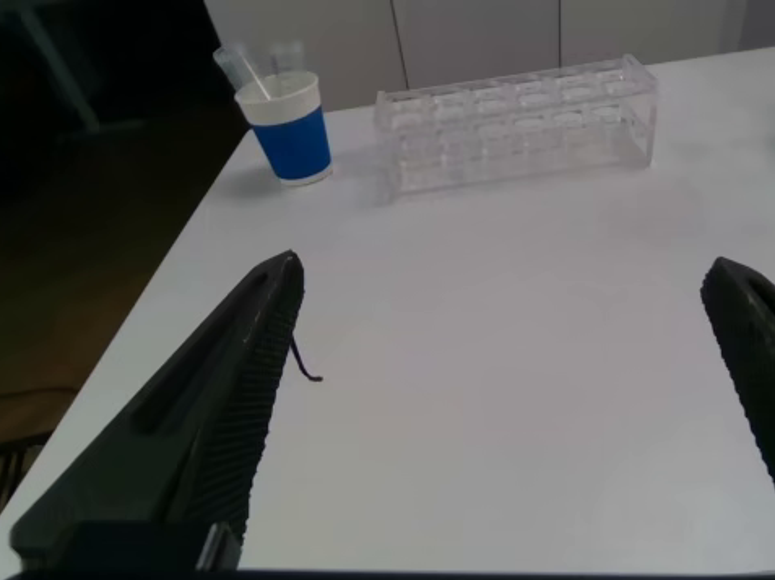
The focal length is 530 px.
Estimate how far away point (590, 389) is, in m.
0.297
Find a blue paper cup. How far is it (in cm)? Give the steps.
Location: (288, 122)
Endpoints: (274, 77), (300, 184)
Size in the image = √((300 - 274)² + (184 - 77)²) = 110 px
True size ≈ 10.2 cm
Depth = focal length × true size / size in the image = 530 × 10.2 / 110 = 49.1 cm
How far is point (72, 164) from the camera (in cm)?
276.7
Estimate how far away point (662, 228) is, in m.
0.396
